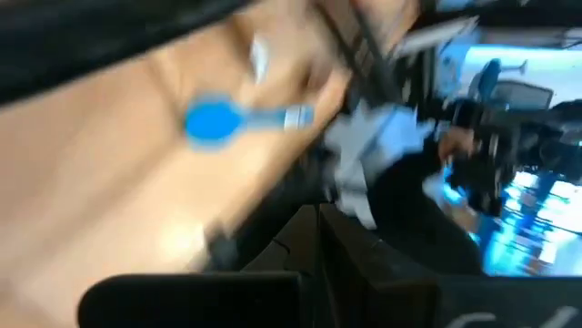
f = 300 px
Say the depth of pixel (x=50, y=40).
I'd say 18 centimeters.
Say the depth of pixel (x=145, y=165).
I'd say 26 centimeters.
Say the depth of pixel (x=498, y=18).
I'd say 52 centimeters.
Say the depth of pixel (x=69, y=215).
I'd say 22 centimeters.
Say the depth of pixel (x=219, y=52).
I'd say 28 centimeters.
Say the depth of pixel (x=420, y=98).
I'd say 72 centimeters.
